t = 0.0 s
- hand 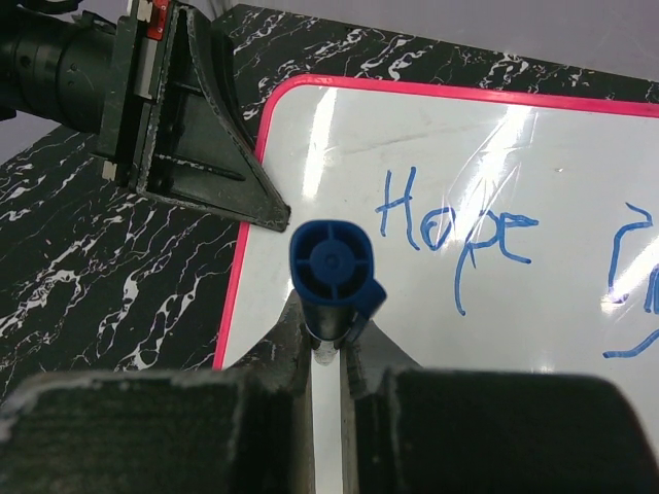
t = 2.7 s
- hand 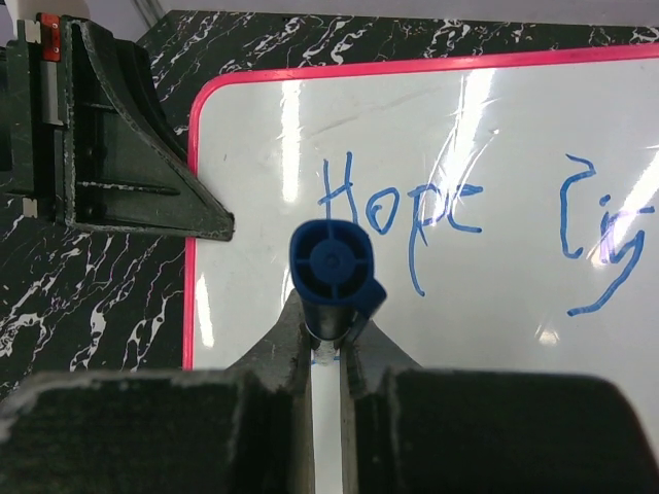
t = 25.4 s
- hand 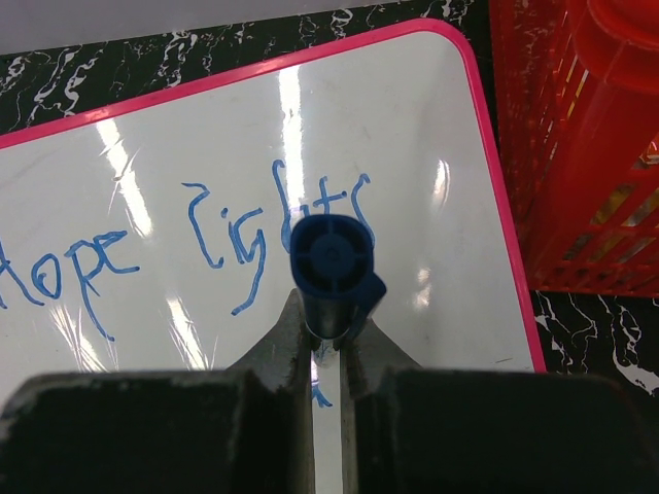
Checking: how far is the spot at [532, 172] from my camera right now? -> 23.1 centimetres
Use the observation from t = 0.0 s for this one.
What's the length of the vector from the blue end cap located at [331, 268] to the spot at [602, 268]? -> 18.0 centimetres
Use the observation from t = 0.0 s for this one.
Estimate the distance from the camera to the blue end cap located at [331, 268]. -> 6.3 centimetres
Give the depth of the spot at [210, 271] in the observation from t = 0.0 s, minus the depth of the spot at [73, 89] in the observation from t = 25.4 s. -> -12.4 centimetres
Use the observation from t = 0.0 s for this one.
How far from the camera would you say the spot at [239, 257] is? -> 24.4 centimetres
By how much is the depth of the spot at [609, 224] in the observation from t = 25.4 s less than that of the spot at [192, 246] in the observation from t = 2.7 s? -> 3.4 centimetres
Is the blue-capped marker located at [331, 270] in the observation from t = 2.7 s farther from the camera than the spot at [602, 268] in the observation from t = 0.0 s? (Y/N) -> N
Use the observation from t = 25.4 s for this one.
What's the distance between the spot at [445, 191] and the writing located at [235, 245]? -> 11.0 centimetres
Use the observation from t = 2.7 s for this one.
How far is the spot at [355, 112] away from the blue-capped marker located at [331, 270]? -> 16.0 centimetres
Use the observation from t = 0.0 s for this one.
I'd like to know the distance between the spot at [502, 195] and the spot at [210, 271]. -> 27.7 centimetres
